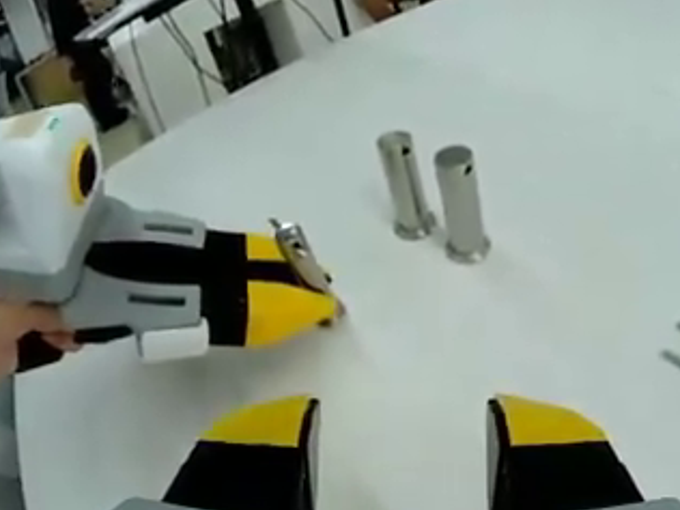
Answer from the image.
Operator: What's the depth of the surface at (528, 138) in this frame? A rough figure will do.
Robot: Approx. 31 cm
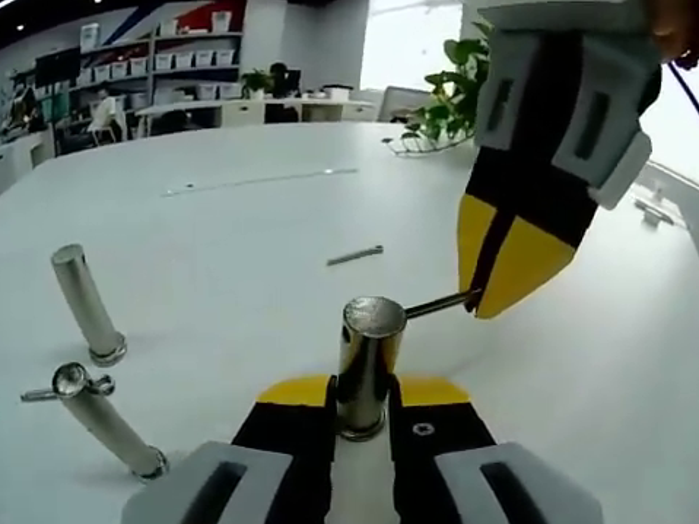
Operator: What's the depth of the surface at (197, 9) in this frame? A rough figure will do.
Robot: Approx. 327 cm
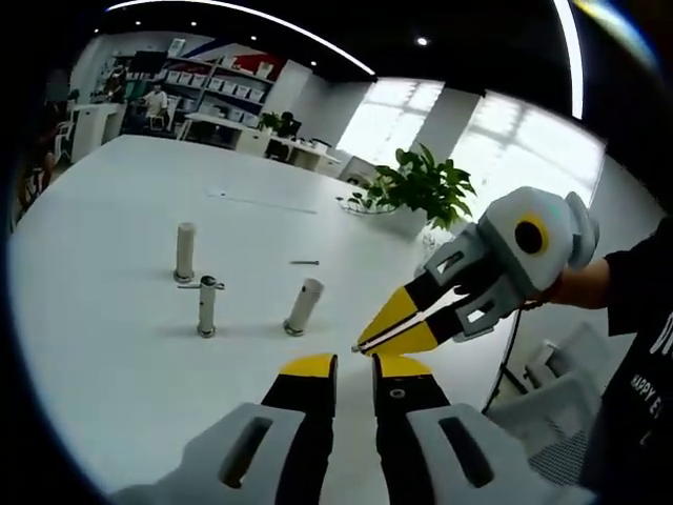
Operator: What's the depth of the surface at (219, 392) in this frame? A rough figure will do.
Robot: Approx. 13 cm
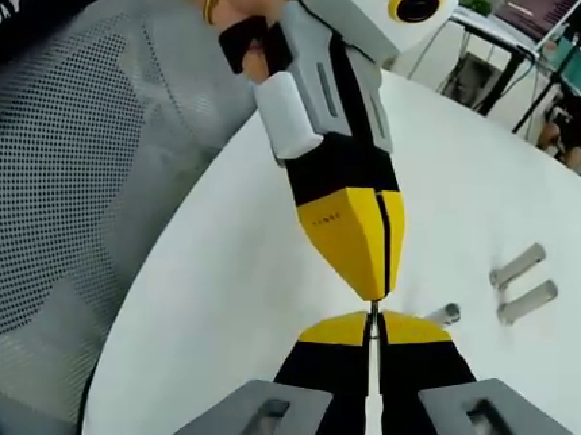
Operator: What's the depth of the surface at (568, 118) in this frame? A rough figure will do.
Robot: Approx. 130 cm
